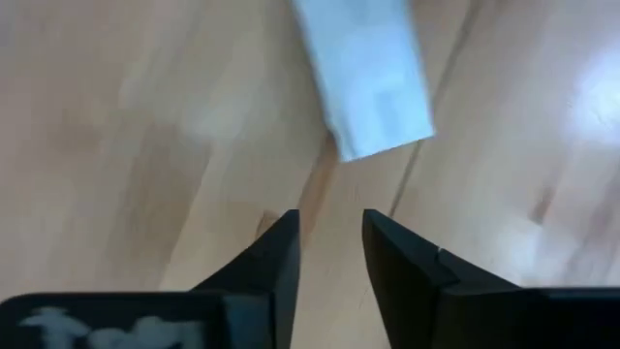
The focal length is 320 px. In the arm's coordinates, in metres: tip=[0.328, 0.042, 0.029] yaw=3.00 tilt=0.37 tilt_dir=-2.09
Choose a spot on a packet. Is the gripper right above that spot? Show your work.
Packet: pixel (368, 78)
Going straight down, the gripper lands at: (320, 212)
Gap right in the image ≈ 0.021 m
Gap up in the image ≈ 0.063 m
Image right, in the arm's axes = (cos(yaw), sin(yaw)) = (cos(3.00), sin(3.00)) = (-0.990, 0.141)
Image up, in the arm's axes = (-sin(yaw), cos(yaw)) = (-0.141, -0.990)
Move = gap right · image right + gap up · image up = 0.021 · (-0.990, 0.141) + 0.063 · (-0.141, -0.990) = (-0.030, -0.059) m
Target = tip + move = (0.328, 0.042) + (-0.030, -0.059) = (0.298, -0.017) m
Length of the move = √((-0.030)² + (-0.059)²) = 0.066 m
Lined up (within 0.02 m)? 0.066 ≥ 0.02, so no
